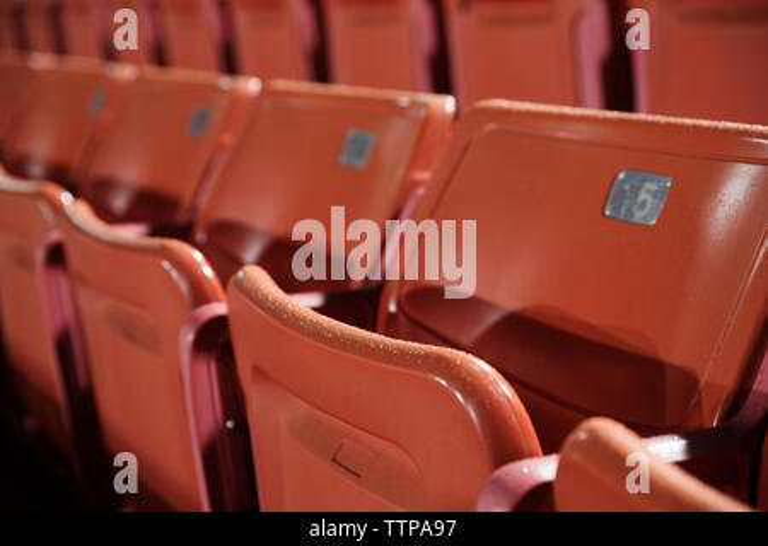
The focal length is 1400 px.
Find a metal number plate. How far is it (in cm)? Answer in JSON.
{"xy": [637, 197], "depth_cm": 126.8}
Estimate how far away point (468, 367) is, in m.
0.999
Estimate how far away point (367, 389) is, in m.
1.043
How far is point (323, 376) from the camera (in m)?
1.080
